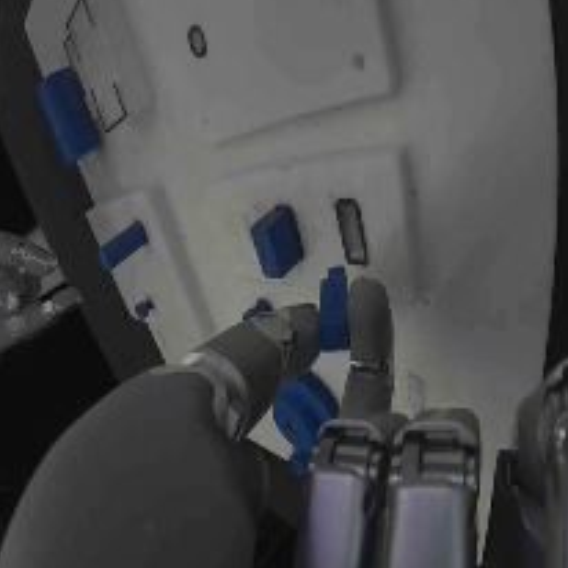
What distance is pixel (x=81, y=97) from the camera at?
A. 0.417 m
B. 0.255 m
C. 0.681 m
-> B
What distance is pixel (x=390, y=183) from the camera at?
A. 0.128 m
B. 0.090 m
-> A
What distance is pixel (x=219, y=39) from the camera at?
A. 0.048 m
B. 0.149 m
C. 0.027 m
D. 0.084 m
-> B
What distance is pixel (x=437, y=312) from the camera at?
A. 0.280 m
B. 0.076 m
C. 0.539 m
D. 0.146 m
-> D
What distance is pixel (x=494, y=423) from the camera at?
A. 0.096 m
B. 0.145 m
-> B
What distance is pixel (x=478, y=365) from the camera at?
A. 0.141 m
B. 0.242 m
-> A
